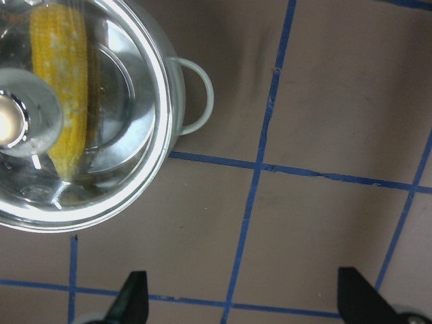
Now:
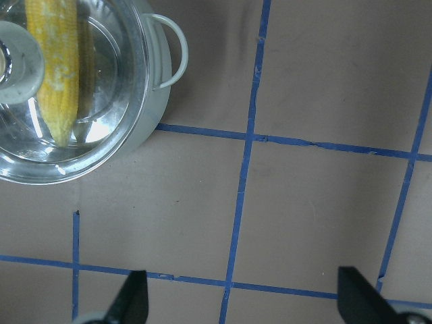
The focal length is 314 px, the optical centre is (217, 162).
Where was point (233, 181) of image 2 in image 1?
[240, 209]
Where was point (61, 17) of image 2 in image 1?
[71, 49]
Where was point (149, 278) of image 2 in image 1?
[149, 299]
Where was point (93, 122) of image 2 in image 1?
[100, 152]
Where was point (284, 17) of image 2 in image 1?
[302, 49]
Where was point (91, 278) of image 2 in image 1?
[89, 301]
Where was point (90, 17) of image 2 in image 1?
[100, 43]
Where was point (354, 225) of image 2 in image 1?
[353, 251]
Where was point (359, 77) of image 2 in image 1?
[370, 112]
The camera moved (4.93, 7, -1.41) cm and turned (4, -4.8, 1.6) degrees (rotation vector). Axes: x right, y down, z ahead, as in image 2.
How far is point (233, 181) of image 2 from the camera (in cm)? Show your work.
In image 1: (240, 209)
Lens distortion: small
With the camera's turn undone = (240, 209) rotated by (-4, 4.8, -1.6) degrees = (269, 231)
Disparity in y = 231 - 181 = 50 px
Pixels from centre = 231 - 162 = 69 px
Depth = (focal length · move down - pixels from centre · move ahead) / disparity = (314 · 7 - 69 · (-1.41)) / 50 = (2198 - (-97.29)) / 50 = 2295.29 / 50 = 45.9 cm
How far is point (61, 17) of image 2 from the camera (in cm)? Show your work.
In image 1: (71, 49)
Lens distortion: small
With the camera's turn undone = (71, 49) rotated by (-4, 4.8, -1.6) degrees = (102, 80)
Disparity in y = 80 - 17 = 63 px
Pixels from centre = 80 - 162 = -82 px
Depth = (focal length · move down - pixels from centre · move ahead) / disparity = (314 · 7 - (-82) · (-1.41)) / 63 = (2198 - 115.62) / 63 = 2082.38 / 63 = 33.1 cm
